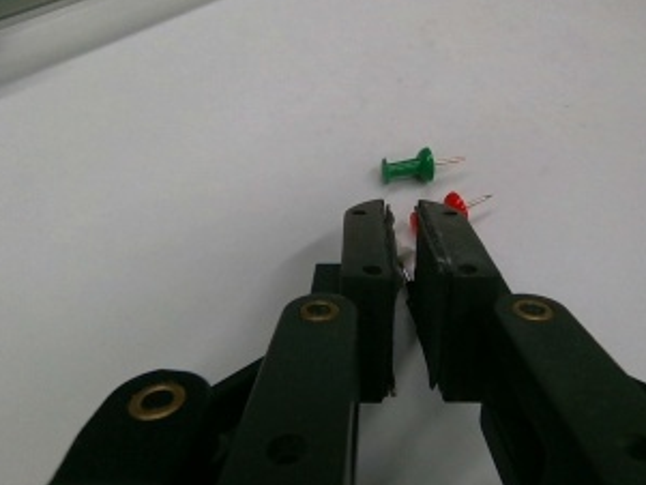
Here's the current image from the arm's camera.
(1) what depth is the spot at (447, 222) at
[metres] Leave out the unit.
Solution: 0.089
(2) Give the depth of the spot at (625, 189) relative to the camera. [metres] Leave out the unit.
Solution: 0.126
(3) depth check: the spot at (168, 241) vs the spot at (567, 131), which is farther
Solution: spot at (567, 131)
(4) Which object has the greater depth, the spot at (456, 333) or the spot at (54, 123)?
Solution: spot at (54, 123)
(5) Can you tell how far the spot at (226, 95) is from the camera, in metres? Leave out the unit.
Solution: 0.134
